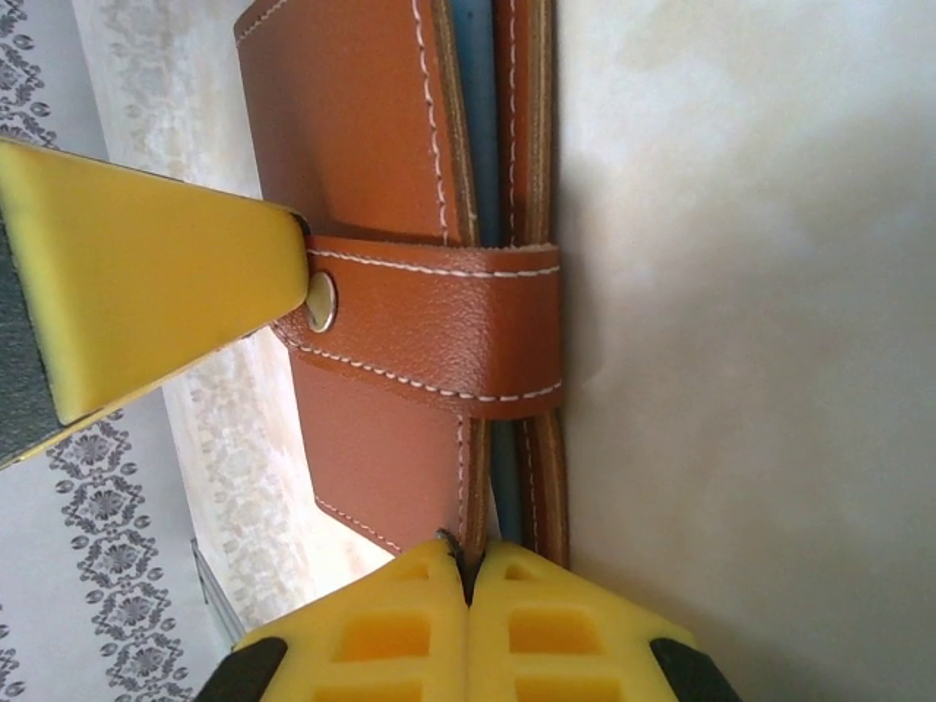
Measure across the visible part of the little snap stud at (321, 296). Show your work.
Physical size ~ 1.0 cm
Endpoints: (321, 272), (321, 332)
Size in the image = 332 - 272 = 60 px
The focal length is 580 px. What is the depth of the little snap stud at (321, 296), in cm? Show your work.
Distance from the camera = focal length * physical size / size in the image = 580 * 1.0 / 60 = 9.7 cm
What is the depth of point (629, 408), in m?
0.074
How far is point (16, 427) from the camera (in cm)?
7.0
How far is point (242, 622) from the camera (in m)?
0.441
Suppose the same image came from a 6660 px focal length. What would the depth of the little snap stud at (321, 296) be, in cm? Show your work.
Distance from the camera = focal length * physical size / size in the image = 6660 * 1.0 / 60 = 111.0 cm
